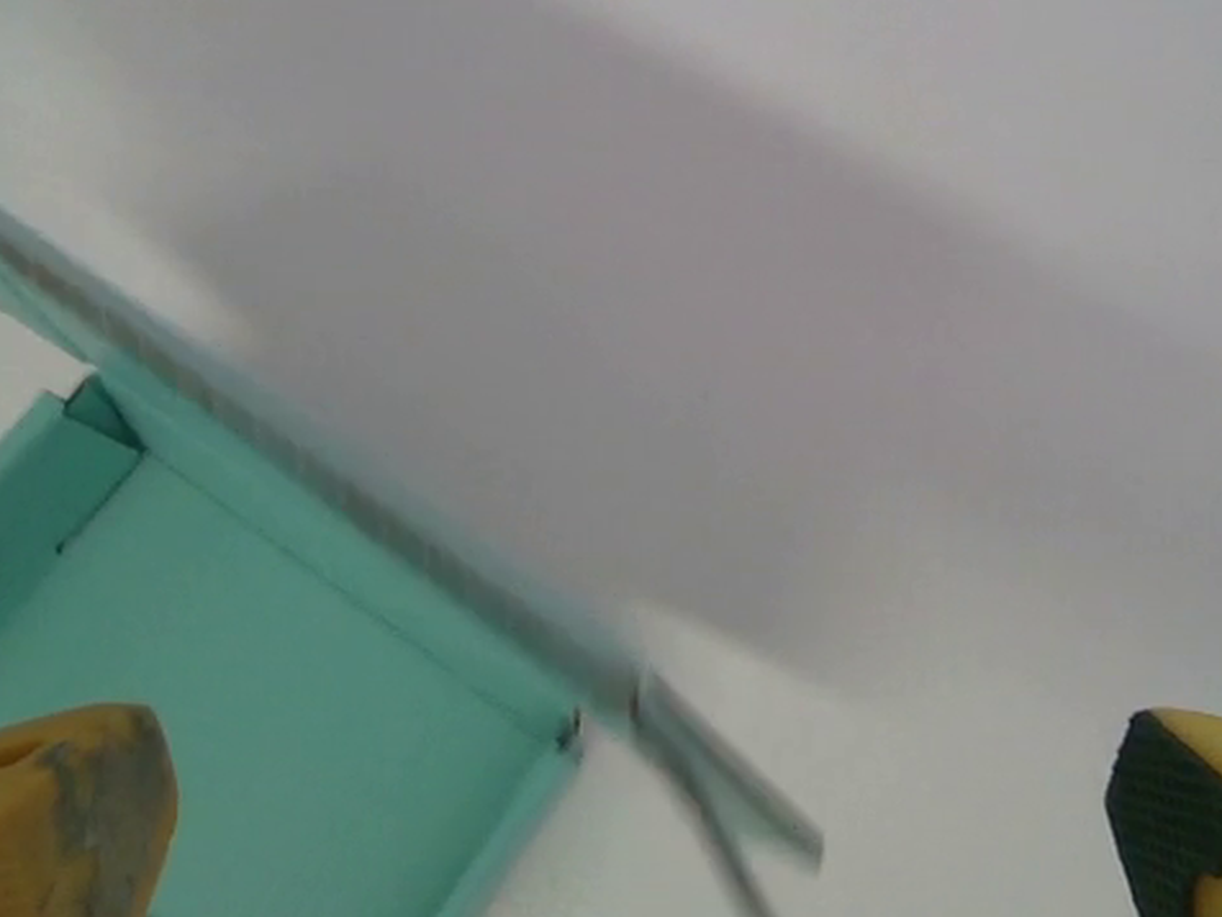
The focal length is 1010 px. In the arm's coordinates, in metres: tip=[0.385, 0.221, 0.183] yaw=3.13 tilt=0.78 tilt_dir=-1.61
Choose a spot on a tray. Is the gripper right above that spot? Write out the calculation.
Tray: at (245, 748)
Going straight down, the gripper lands at: (630, 736)
Gap right in the image ≈ -0.097 m
Gap up in the image ≈ -0.003 m
Image right, in the arm's axes = (cos(yaw), sin(yaw)) = (cos(3.13), sin(3.13)) = (-1.000, 0.012)
Image up, in the arm's axes = (-sin(yaw), cos(yaw)) = (-0.012, -1.000)
Move = gap right × image right + gap up × image up = -0.097 × (-1.000, 0.012) + (-0.003) × (-0.012, -1.000) = (0.097, 0.002) m
New position = tip + move = (0.385, 0.221) + (0.097, 0.002) = (0.482, 0.223) m
Distance to move = √(0.097² + 0.002²) = 0.097 m
Lined up (within 0.02 m)? 0.097 ≥ 0.02, so no
